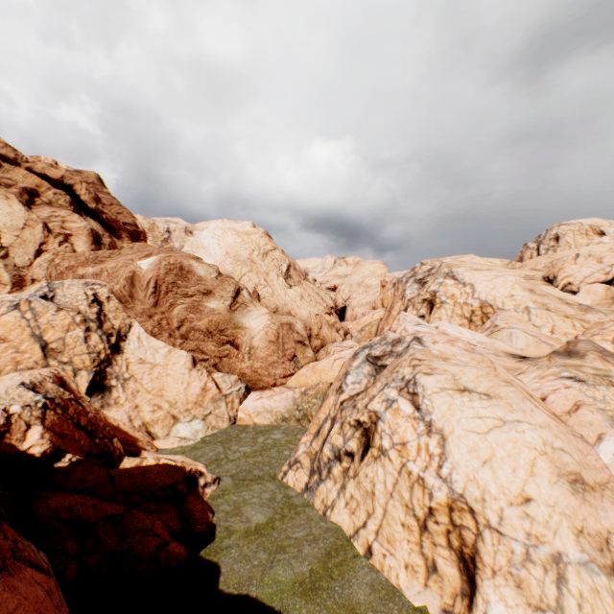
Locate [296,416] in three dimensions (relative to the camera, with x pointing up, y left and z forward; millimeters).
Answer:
(-8291, 760, 23172)

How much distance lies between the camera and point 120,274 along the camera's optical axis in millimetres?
25438

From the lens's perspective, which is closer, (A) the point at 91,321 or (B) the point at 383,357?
(B) the point at 383,357

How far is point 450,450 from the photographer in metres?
9.44

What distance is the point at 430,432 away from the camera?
1009 centimetres

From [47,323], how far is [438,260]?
51.1 metres

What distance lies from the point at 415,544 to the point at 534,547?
3.10 meters

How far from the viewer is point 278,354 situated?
28.1m

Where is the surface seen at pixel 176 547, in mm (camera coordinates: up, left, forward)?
(-7675, 4182, 9805)

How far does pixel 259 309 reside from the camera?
28.7 meters

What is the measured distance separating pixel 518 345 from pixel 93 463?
26.4m

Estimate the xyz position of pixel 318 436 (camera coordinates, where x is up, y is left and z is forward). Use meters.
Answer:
(-6.21, -0.57, 14.66)

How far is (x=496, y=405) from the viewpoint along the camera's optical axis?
33.3 feet

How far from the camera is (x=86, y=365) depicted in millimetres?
21047

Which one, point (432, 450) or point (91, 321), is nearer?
point (432, 450)

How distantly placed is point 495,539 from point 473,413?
331cm

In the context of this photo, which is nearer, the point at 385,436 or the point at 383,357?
the point at 385,436

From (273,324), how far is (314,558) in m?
19.9

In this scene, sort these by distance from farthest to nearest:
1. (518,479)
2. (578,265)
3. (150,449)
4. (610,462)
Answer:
1. (578,265)
2. (150,449)
3. (610,462)
4. (518,479)

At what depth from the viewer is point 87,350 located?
69.9ft

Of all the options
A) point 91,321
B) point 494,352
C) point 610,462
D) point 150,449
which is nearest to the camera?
point 610,462

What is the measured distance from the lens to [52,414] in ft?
42.3

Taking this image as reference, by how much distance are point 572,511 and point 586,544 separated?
0.69m
